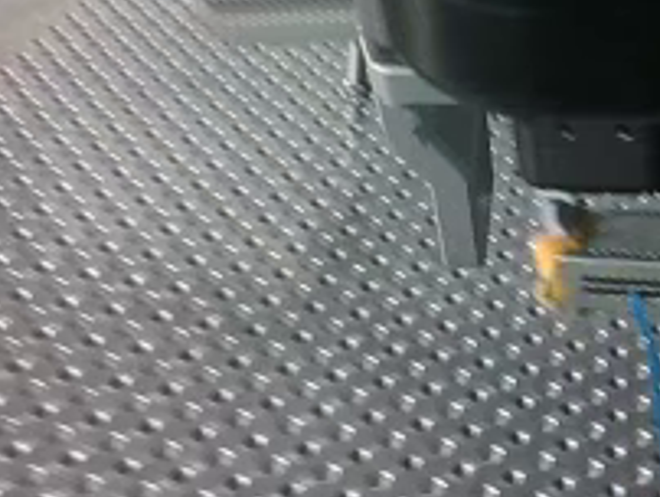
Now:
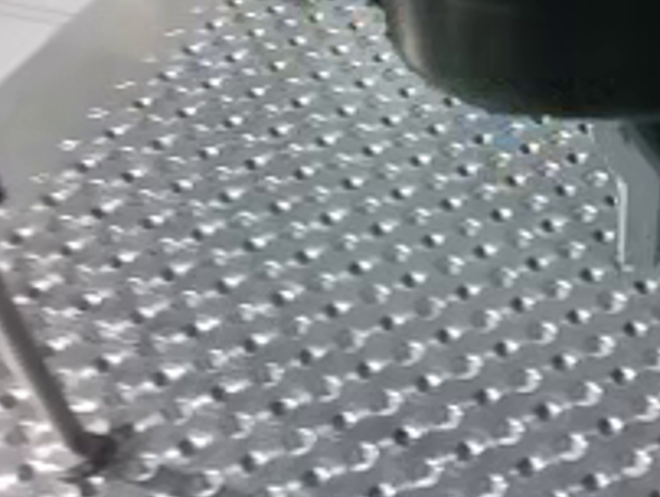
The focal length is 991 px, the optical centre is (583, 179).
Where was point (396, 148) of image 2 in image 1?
[70, 265]
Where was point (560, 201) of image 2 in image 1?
[221, 303]
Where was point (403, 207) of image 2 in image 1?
[70, 315]
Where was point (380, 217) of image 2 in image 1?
[47, 324]
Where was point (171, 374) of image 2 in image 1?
out of view
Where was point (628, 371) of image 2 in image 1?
[267, 438]
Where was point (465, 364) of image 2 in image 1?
[116, 443]
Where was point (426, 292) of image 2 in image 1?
[85, 385]
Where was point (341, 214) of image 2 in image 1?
[9, 323]
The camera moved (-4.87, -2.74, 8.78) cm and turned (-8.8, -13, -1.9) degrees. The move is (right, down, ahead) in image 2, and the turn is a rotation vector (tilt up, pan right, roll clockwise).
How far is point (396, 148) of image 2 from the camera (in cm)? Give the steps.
In image 1: (70, 265)
Lens distortion: small
With the camera's turn undone = (70, 265) rotated by (8.8, 13, 1.9) degrees = (330, 99)
Disparity in x = 330 - 396 = -66 px
Pixels from centre = 330 - 583 = -253 px
Depth = (focal length * move right - pixels from centre * move ahead) / disparity = (991 * (-4.87) - (-253) * 8.78) / (-66) = (-4826.17 - (-2221.34)) / (-66) = -2604.83 / (-66) = 39.5 cm
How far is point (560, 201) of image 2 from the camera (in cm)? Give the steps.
In image 1: (221, 303)
Lens distortion: small
With the camera's turn undone = (221, 303) rotated by (8.8, 13, 1.9) degrees = (461, 139)
Disparity in x = 461 - 560 = -99 px
Pixels from centre = 461 - 583 = -122 px
Depth = (focal length * move right - pixels from centre * move ahead) / disparity = (991 * (-4.87) - (-122) * 8.78) / (-99) = (-4826.17 - (-1071.16)) / (-99) = -3755.01 / (-99) = 37.9 cm
